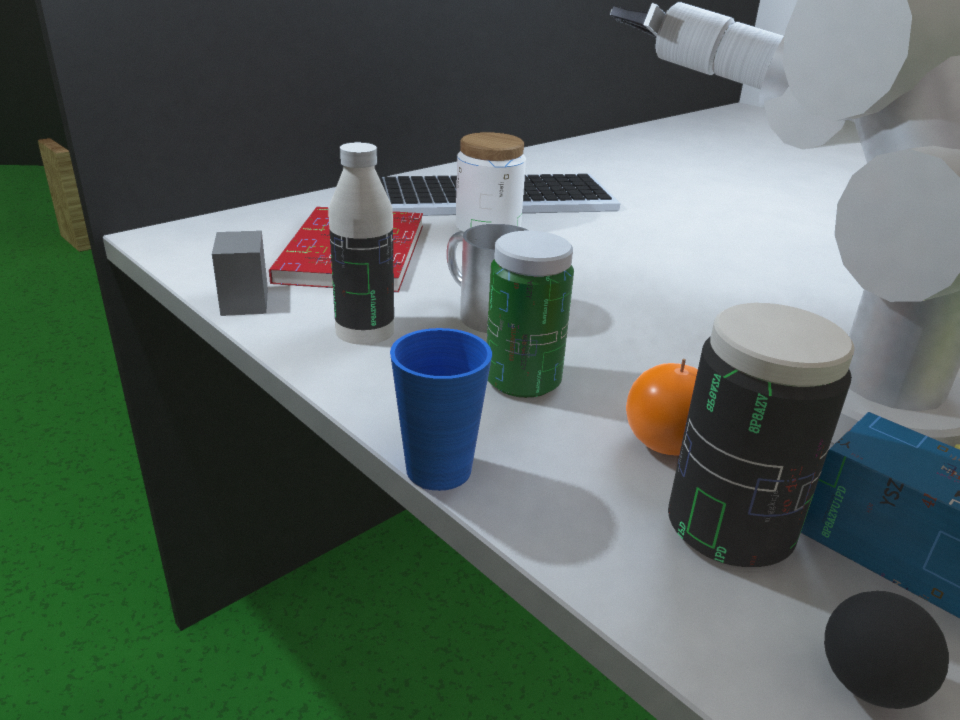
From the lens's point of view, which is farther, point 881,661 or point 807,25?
point 807,25

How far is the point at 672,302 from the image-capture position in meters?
0.812

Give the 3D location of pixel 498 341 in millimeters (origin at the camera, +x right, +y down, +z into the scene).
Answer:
(15, -15, 618)

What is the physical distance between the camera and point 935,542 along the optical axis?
0.447 meters

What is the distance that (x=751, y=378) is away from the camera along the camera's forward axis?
16.55 inches

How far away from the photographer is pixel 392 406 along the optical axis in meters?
0.620

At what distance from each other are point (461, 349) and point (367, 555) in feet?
3.124

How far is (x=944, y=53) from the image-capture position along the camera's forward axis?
1.674 ft

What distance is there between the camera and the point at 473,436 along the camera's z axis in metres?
0.520

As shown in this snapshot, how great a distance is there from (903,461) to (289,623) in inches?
40.81

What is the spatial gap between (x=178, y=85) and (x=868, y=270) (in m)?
0.759

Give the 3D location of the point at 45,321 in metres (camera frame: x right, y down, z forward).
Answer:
(-1.183, -0.105, 2.098)

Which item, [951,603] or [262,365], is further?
[262,365]

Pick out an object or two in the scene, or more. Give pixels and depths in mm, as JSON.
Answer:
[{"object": "jar", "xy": [758, 431], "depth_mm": 426}]

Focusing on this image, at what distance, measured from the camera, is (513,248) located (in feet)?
1.934

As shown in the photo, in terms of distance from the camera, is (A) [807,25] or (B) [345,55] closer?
(A) [807,25]

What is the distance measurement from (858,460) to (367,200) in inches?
16.42

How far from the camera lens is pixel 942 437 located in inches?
22.06
